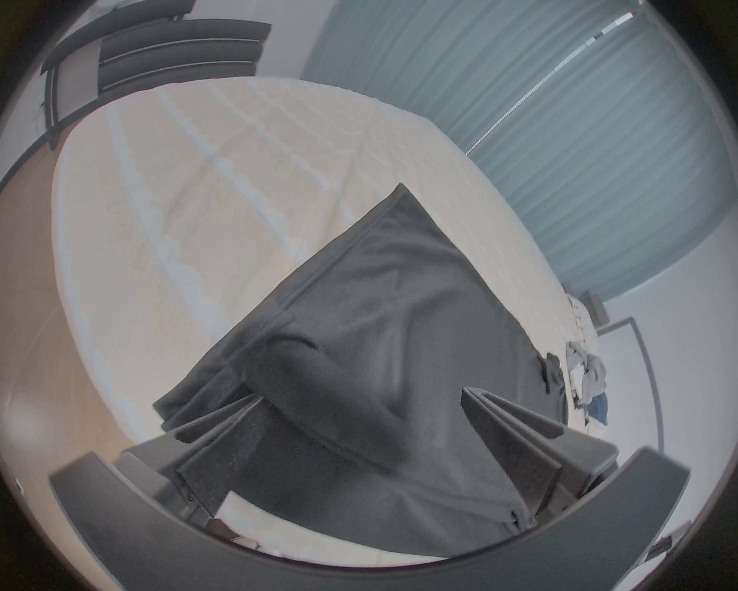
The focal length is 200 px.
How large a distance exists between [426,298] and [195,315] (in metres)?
0.176

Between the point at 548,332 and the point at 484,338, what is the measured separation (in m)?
0.400

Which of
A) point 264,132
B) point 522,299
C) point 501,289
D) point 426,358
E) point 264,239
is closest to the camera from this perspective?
point 264,239

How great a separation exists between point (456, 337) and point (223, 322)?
19.2 centimetres

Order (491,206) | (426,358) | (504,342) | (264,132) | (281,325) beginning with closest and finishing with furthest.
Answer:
(281,325) < (426,358) < (264,132) < (504,342) < (491,206)

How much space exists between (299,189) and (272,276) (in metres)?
0.095

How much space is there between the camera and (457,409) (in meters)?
0.152

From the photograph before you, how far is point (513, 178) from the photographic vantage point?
41.40 inches

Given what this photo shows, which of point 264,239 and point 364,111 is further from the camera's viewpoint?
point 364,111

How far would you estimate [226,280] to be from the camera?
107 millimetres

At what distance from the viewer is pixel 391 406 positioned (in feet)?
0.403

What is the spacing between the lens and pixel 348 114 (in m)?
0.317

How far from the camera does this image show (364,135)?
0.963 feet

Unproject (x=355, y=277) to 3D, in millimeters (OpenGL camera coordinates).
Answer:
(-9, 14, -152)

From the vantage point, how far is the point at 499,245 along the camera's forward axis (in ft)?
1.373

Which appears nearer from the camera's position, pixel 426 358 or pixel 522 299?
pixel 426 358

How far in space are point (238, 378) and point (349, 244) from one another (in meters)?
0.124

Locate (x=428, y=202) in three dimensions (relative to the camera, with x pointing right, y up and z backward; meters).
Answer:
(0.096, 0.148, -0.291)

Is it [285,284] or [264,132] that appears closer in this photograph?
[285,284]

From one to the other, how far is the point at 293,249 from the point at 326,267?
2.8cm

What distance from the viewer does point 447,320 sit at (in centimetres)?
18.7

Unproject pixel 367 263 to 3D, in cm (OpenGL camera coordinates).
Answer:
(-0.1, 2.7, -16.3)

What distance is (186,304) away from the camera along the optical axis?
0.089 m
